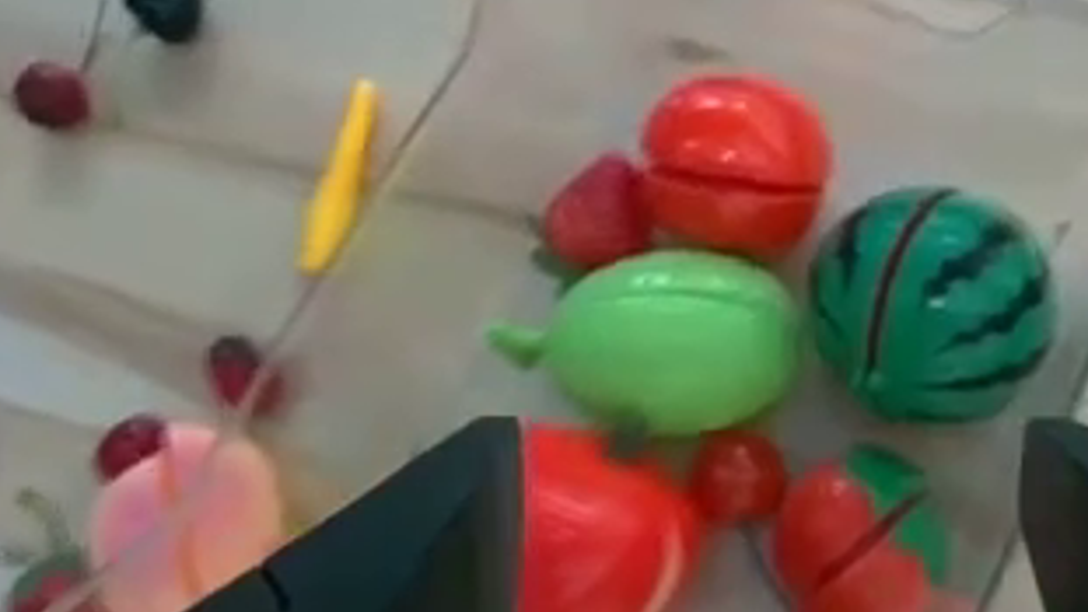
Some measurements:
Q1. If a printer prints this photo starting from its bottom edge, which of the small red cherry seen at <127, 445> or the green fruit seen at <666, 347> gets printed first?
A1. The small red cherry.

Q2. If the small red cherry seen at <127, 445> were mistakenly moved to exactly where the watermelon is, would it shift to the left or right?
A2. Right.

Q3. To wedge a folded napkin into the gap between the green fruit seen at <666, 347> and the small red cherry seen at <127, 445>, which side of the green fruit seen at <666, 347> should it go against, from the camera's view: right or left?
A3. Left.

Q4. Suppose the watermelon is rotated so it points at the green fruit seen at <666, 347>. Does it then point left or right in the camera's view?
A4. Left.

Q5. If the image is read out row by row starting from the top, is the small red cherry seen at <127, 445> reached before the watermelon?
A5. No.

